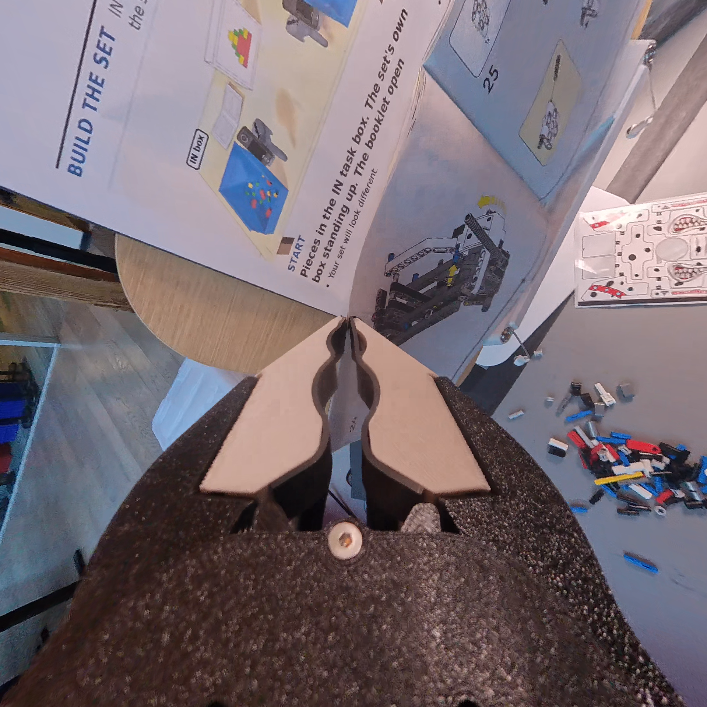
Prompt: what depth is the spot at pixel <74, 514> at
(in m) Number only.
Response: 2.54

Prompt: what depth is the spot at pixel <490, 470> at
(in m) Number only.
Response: 0.07

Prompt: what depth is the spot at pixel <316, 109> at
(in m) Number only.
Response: 0.12

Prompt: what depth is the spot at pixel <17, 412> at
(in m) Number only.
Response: 3.30

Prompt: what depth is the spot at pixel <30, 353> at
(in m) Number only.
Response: 3.35

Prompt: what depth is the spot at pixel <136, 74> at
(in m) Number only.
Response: 0.10

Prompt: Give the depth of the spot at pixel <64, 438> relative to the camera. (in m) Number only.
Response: 2.74

